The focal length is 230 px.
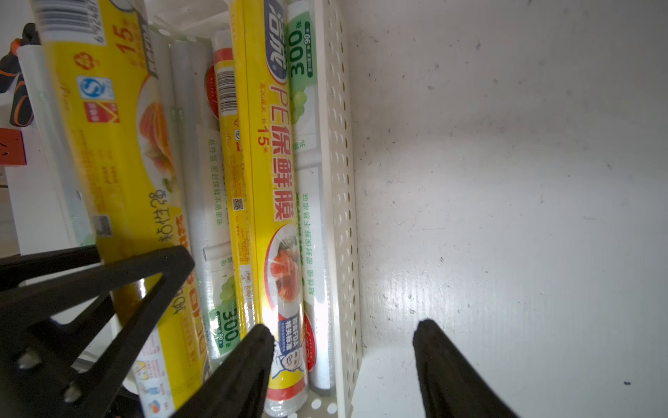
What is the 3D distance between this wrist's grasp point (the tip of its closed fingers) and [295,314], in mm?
106

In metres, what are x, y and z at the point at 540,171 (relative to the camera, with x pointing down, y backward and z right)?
(-0.025, -0.178, 0.155)

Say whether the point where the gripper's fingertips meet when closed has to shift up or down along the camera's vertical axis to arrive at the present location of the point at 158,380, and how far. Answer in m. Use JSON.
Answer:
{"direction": "down", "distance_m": 0.049}

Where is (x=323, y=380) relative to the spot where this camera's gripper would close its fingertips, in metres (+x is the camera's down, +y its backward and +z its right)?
(0.092, -0.112, -0.016)

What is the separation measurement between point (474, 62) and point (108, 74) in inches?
9.30

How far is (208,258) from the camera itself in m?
0.238

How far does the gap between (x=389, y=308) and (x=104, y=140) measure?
0.237 metres

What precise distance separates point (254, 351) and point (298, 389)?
14.9 cm

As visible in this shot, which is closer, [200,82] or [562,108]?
[562,108]

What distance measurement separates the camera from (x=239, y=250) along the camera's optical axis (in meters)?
0.231

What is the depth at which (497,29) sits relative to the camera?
0.177m

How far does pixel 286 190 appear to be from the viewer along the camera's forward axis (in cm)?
17.9

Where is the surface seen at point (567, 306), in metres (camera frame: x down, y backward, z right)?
(0.072, -0.181, 0.179)

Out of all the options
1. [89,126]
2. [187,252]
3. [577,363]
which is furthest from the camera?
[577,363]

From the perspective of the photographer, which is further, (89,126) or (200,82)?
(200,82)

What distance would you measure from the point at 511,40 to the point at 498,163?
0.279 feet

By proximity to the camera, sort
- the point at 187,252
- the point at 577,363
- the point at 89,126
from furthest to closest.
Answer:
the point at 577,363, the point at 187,252, the point at 89,126

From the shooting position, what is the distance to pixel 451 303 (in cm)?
20.9

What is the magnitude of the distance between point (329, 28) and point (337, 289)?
162mm

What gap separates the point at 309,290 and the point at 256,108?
0.461ft

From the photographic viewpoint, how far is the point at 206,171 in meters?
0.232

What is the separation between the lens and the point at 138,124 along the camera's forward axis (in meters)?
0.126

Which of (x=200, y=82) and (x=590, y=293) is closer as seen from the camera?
(x=590, y=293)

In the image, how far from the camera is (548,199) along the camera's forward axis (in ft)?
0.584

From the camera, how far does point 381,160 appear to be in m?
0.215

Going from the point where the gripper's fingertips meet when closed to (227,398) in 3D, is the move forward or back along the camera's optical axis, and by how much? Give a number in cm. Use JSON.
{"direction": "back", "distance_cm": 3.3}

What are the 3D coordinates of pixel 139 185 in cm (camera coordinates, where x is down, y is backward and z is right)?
(-1.1, -12.9, -10.9)
